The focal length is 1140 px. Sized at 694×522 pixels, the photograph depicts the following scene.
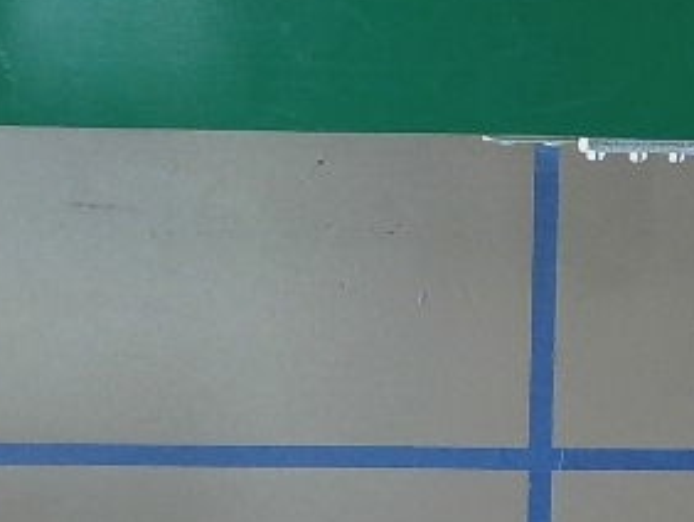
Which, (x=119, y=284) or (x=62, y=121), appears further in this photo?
(x=119, y=284)

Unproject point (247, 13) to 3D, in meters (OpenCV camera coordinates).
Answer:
(-0.034, -0.083, 0.386)

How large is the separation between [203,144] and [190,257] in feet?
0.160

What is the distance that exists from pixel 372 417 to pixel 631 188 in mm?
149

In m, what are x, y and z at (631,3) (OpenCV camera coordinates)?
(0.094, -0.085, 0.365)

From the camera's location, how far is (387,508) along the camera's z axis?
51.4 cm

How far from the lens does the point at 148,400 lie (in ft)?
1.689

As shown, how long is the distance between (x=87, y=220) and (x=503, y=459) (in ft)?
0.664

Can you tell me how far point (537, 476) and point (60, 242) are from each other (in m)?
0.225

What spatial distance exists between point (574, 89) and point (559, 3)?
0.029 metres

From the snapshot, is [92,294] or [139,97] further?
[92,294]

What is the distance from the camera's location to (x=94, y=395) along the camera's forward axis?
518 millimetres

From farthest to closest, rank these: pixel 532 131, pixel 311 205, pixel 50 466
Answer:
pixel 50 466 > pixel 311 205 > pixel 532 131

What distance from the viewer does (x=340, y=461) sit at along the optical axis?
0.511 m

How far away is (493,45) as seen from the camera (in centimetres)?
37.6

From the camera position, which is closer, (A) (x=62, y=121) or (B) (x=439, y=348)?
(A) (x=62, y=121)

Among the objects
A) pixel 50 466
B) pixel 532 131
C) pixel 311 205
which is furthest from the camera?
pixel 50 466

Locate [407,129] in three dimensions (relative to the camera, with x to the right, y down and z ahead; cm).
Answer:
(2.0, -4.5, 38.7)

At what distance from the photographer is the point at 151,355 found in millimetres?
508

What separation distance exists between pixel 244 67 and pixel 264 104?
0.014 m

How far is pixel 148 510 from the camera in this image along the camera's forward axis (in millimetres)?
531

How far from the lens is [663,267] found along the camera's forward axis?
18.26 inches

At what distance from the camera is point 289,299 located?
19.37 inches
